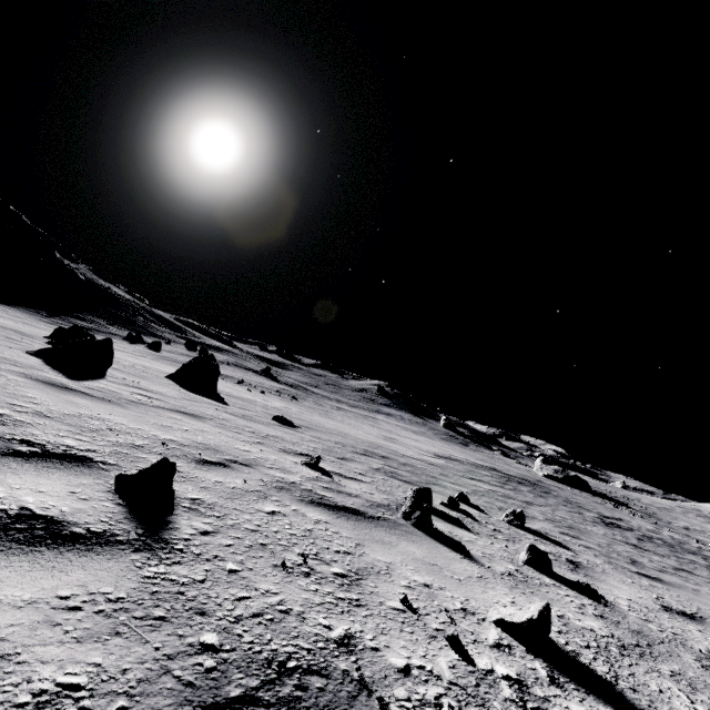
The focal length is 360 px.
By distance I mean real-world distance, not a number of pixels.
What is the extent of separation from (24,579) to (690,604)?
23.1ft

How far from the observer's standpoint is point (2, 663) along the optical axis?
0.87 meters

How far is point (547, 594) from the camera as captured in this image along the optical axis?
2895mm

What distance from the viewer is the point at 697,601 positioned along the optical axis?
16.6ft

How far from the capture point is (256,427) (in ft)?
24.9

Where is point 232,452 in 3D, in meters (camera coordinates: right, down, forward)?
(-1.47, 1.17, 4.27)

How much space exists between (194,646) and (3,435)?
2235mm

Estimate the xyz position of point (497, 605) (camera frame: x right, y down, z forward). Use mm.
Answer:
(925, 1623, 2303)

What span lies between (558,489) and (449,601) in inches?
1288

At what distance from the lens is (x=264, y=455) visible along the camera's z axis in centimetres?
477

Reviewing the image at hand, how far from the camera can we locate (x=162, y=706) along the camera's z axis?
2.94 ft

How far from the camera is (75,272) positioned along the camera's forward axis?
53469mm

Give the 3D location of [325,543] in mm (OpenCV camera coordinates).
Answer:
(-197, 1262, 2383)

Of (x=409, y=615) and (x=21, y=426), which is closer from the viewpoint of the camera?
(x=409, y=615)

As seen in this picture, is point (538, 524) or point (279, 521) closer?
point (279, 521)

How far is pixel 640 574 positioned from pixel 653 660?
4.79 metres

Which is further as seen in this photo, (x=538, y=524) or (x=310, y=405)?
(x=310, y=405)

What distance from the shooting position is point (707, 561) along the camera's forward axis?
14.8 metres

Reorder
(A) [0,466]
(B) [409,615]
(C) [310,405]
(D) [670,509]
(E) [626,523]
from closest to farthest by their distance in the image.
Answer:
(B) [409,615]
(A) [0,466]
(E) [626,523]
(C) [310,405]
(D) [670,509]

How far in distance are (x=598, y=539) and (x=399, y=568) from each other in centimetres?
953

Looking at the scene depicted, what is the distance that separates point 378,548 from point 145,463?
1909 mm

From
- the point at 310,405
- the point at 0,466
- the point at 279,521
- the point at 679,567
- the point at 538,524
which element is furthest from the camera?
the point at 310,405

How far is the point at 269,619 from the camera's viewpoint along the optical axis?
1.38m
